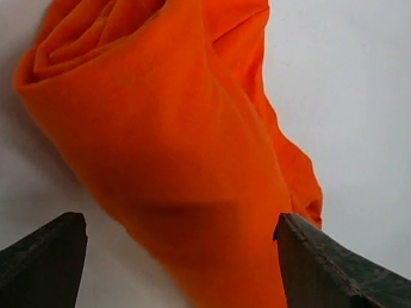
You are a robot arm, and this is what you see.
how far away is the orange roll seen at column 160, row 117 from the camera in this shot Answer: 144 millimetres or so.
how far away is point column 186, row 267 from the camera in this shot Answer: 186 millimetres or so.
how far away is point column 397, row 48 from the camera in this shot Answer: 436 millimetres or so.
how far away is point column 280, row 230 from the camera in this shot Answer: 143 millimetres or so.
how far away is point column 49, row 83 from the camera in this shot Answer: 132 millimetres or so.
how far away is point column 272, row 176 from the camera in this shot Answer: 186 millimetres or so.
